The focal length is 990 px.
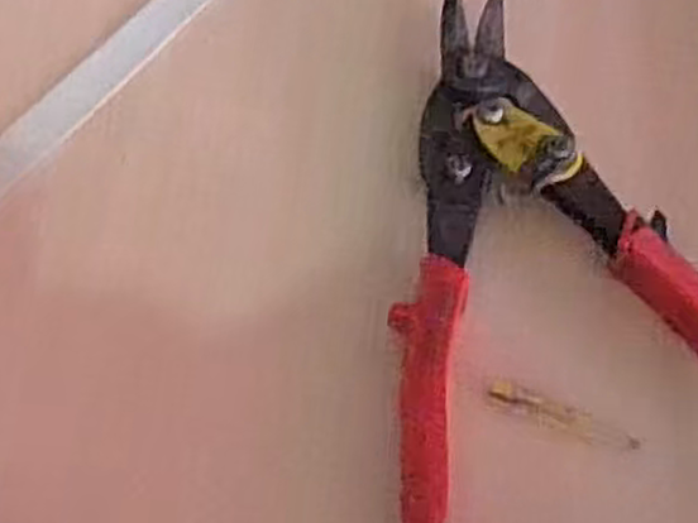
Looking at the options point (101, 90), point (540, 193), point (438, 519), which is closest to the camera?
point (438, 519)

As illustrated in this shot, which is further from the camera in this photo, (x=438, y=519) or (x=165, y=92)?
(x=165, y=92)

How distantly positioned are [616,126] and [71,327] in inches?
8.88

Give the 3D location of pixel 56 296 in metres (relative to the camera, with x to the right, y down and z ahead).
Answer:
(-0.107, 0.012, 0.375)

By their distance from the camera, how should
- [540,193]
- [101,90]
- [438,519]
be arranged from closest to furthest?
[438,519] → [540,193] → [101,90]

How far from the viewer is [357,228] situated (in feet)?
1.262

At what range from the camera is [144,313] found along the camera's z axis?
1.223 ft

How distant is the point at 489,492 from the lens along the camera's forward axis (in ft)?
1.072

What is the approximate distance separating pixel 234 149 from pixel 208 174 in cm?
1.6

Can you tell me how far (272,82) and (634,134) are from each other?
0.156 metres

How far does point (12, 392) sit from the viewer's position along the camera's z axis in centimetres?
35.7

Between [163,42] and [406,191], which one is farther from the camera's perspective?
[163,42]

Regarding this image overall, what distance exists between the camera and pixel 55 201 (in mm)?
394

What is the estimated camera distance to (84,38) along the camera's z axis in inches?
17.50

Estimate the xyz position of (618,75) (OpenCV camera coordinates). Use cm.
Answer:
(11.7, -8.1, 41.7)

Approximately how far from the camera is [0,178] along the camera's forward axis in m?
0.399

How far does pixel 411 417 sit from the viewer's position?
1.082ft

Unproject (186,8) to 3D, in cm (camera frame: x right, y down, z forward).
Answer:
(-7.3, -11.5, 44.9)

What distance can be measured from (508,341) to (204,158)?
145mm

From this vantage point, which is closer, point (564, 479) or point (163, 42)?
point (564, 479)

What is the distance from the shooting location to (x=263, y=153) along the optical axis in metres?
0.407

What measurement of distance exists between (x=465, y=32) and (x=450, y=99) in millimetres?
38
